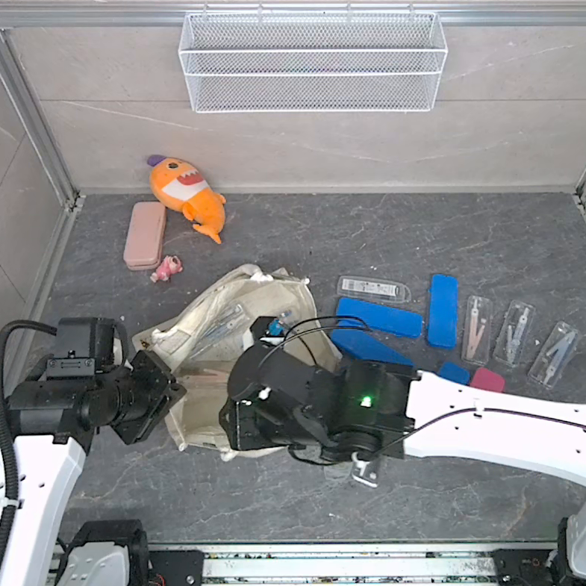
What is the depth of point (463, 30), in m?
0.985
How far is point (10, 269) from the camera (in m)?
1.036
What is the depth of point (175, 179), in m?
1.126
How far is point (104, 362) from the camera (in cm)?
60.4
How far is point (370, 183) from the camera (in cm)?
126.0
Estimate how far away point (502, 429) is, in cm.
45.2
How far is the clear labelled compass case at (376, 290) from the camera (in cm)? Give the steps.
Edges: (340, 290), (411, 290)
True span ≈ 13.9 cm
Span in the image = 411 − 340 = 71 px
Focal length ≈ 540 px
Depth = focal length × true span / span in the image = 540 × 13.9 / 71 = 105.7 cm
